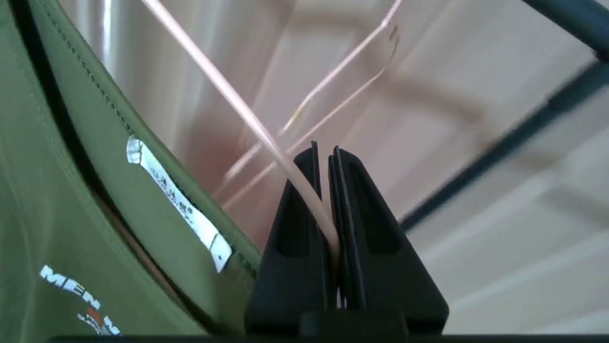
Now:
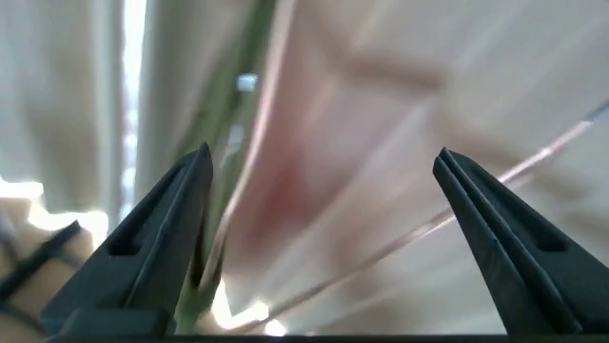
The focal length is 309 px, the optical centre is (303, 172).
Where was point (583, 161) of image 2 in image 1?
[472, 81]
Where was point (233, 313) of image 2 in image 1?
hidden
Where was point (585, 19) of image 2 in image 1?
out of view
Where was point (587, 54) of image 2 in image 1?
out of view
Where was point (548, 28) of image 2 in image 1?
out of view
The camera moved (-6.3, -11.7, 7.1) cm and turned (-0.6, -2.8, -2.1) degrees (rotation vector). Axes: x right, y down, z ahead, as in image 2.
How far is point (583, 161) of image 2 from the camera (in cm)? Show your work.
Same point in image 1: (472, 81)
Lens distortion: small
With the camera's turn undone = (472, 81) rotated by (0.6, 2.8, 2.1) degrees = (496, 82)
Shift in x = 496 - 583 = -87 px
Pixels from centre = 496 - 303 = 193 px
Depth = (focal length * move right - pixels from centre * move ahead) / shift = (309 * (-6.3) - 193 * 7.1) / (-87) = (-1946.7 - 1370.3) / (-87) = -3317 / (-87) = 38.1 cm
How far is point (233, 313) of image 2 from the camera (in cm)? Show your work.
Same point in image 1: hidden, so can't triangulate
Estimated depth ≈ 102.9 cm
